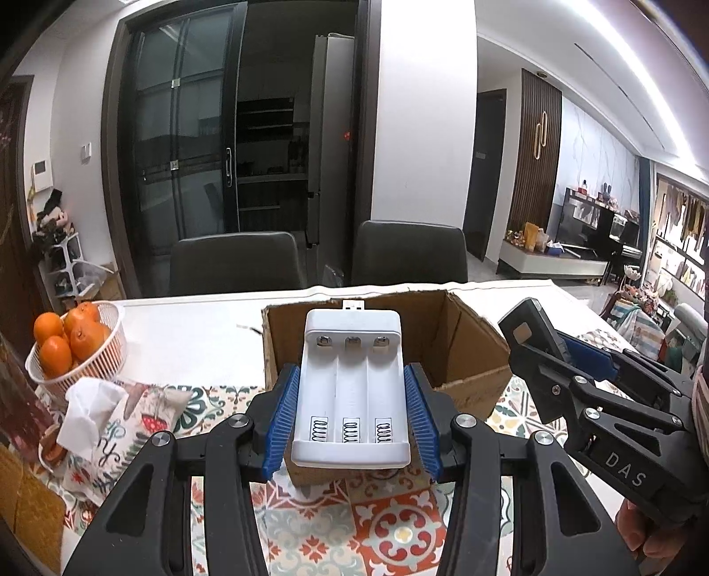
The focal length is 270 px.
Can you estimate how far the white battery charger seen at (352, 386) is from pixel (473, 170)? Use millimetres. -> Best guess: 3759 millimetres.
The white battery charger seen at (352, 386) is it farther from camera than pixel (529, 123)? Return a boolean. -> False
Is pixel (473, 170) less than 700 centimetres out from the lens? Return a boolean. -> True
